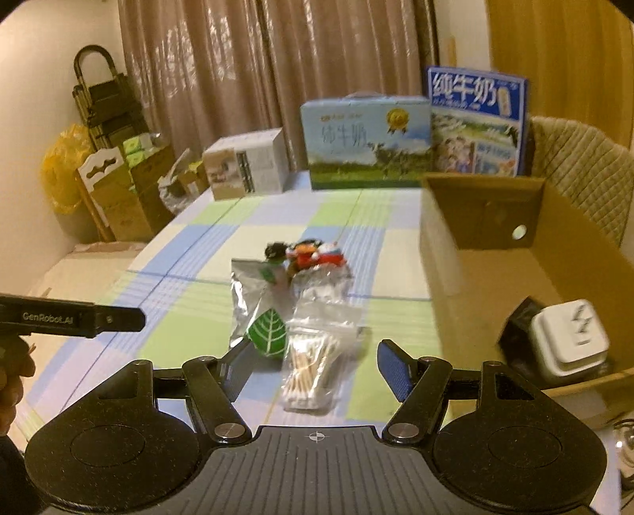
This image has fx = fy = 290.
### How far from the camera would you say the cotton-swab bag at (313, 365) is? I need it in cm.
~27.3 cm

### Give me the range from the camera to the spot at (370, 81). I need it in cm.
~122.0 cm

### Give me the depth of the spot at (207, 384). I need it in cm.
~7.7 cm

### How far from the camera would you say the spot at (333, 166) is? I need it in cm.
~61.6 cm

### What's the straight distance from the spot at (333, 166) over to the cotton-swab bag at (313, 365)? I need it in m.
~0.472 m

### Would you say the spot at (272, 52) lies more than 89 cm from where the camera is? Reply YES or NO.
YES

